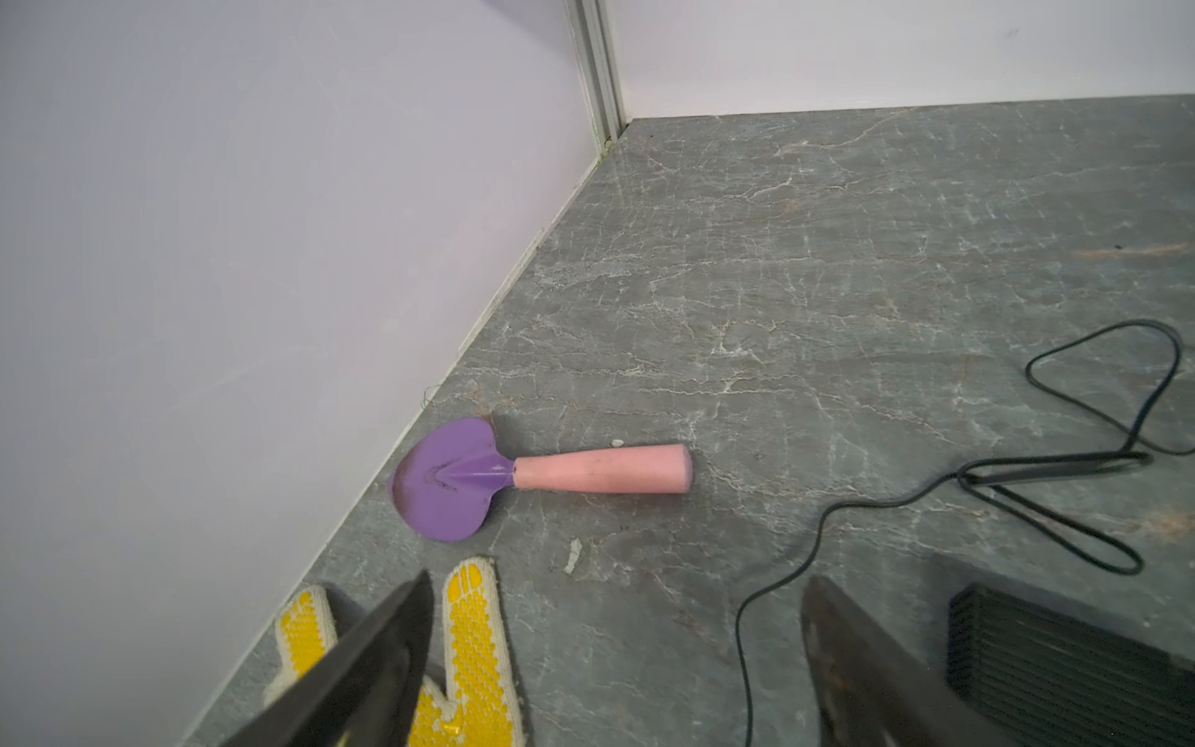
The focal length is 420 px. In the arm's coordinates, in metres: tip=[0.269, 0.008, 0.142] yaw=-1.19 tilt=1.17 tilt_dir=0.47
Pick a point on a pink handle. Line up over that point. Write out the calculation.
Pink handle: at (637, 468)
Where the gripper would land: (663, 680)
Gap right in the picture: about -0.002 m
Gap up in the picture: about 0.089 m
Picture right, in the arm's axes = (cos(yaw), sin(yaw)) = (cos(-1.19), sin(-1.19)) = (0.372, -0.928)
Picture up, in the arm's axes = (-sin(yaw), cos(yaw)) = (0.928, 0.372)
Move = gap right * picture right + gap up * picture up = -0.002 * (0.372, -0.928) + 0.089 * (0.928, 0.372) = (0.082, 0.035) m
New position = tip + move = (0.269, 0.008) + (0.082, 0.035) = (0.351, 0.043) m
Length of the move = sqrt(0.082^2 + 0.035^2) = 0.089 m
Lined up already (within 0.02 m)? 0.089 >= 0.02, so no
